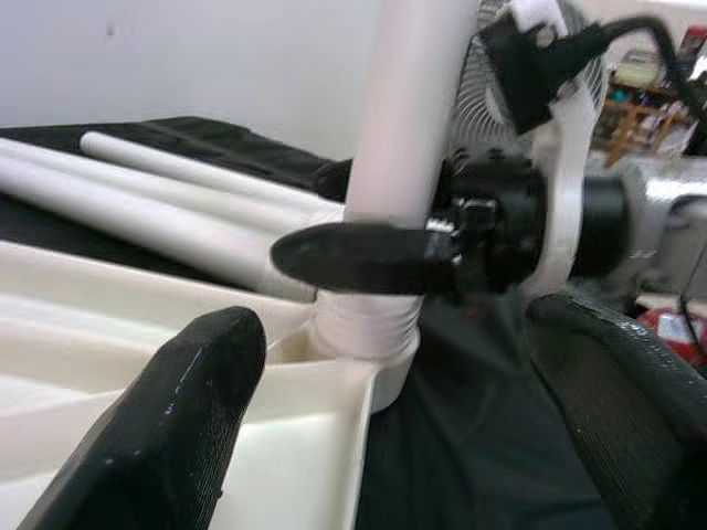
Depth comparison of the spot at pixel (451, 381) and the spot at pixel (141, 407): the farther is the spot at pixel (451, 381).
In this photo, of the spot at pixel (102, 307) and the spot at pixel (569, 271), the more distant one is the spot at pixel (102, 307).
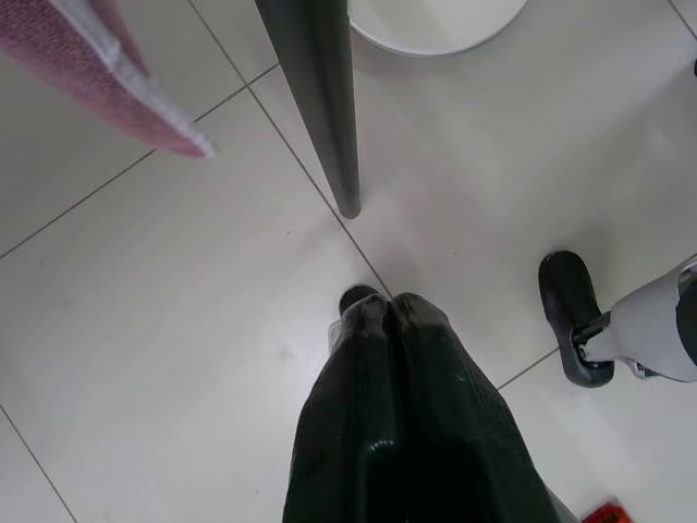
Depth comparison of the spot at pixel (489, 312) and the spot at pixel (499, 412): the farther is the spot at pixel (489, 312).
